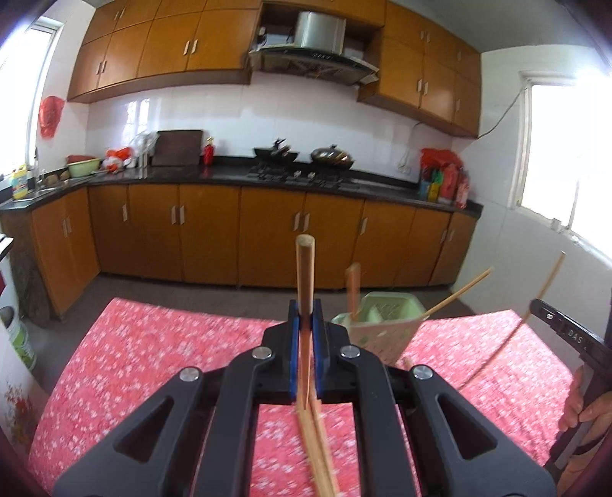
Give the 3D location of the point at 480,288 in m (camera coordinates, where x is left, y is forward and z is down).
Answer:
(-1.558, 1.647, 0.347)

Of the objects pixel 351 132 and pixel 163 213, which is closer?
pixel 163 213

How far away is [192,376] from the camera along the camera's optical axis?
0.062 metres

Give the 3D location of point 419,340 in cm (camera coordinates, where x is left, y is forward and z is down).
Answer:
(-26.8, 47.6, 21.2)

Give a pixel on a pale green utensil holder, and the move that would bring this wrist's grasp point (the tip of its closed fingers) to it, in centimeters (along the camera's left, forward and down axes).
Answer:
(377, 325), offset (-9.9, 16.9, 6.9)

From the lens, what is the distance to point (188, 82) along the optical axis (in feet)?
4.426

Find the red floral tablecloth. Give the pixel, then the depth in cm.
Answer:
(153, 352), 33.2 cm

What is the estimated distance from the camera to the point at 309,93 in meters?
1.636

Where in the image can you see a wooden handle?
[353,287]

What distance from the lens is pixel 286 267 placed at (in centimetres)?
159.7

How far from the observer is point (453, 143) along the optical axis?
1.963m

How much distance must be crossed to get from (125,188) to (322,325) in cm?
164.1

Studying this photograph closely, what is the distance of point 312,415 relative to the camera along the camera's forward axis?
11.49 inches

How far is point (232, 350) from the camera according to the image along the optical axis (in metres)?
0.388

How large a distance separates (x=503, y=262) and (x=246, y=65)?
2.435m

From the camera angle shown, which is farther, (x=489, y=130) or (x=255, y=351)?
(x=489, y=130)

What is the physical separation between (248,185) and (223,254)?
0.478m

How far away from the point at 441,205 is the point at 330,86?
1345mm

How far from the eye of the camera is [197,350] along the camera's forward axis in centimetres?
36.8

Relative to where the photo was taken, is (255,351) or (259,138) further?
(259,138)
